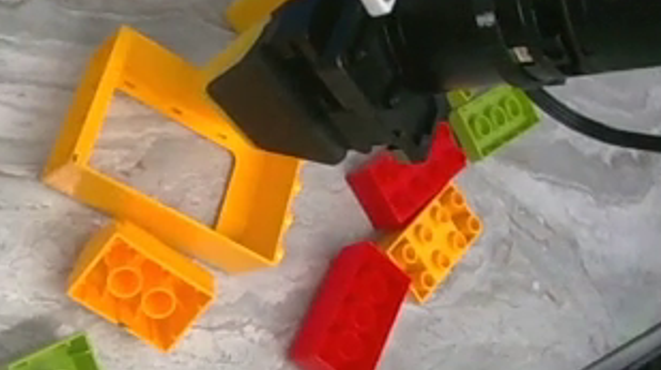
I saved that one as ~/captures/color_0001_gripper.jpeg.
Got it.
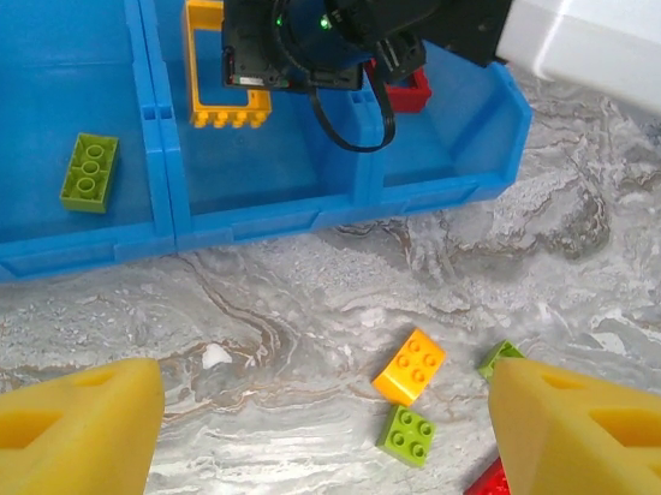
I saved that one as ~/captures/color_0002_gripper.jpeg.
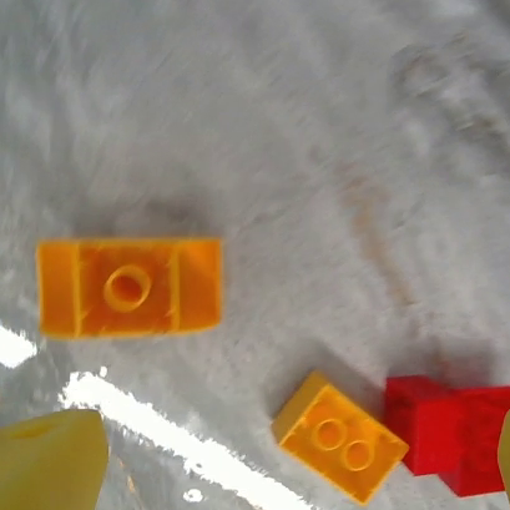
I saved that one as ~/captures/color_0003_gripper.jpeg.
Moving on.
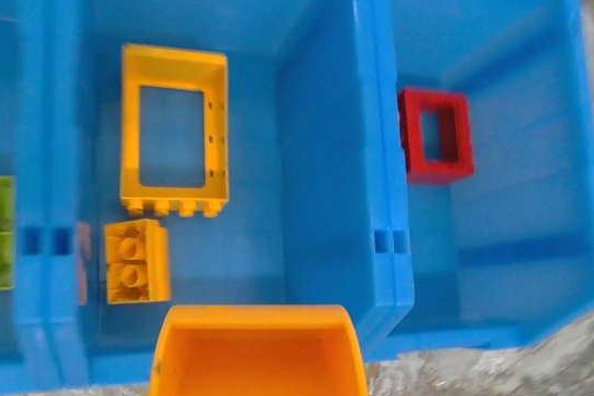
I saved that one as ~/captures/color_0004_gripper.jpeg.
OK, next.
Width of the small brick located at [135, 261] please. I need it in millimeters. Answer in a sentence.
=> The estimated width of the small brick located at [135, 261] is 35 millimetres.
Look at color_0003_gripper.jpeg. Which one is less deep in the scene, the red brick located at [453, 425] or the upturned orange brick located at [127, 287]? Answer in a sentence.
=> Looking at the red brick located at [453, 425] and the upturned orange brick located at [127, 287], what sits nearer the lens is the upturned orange brick.
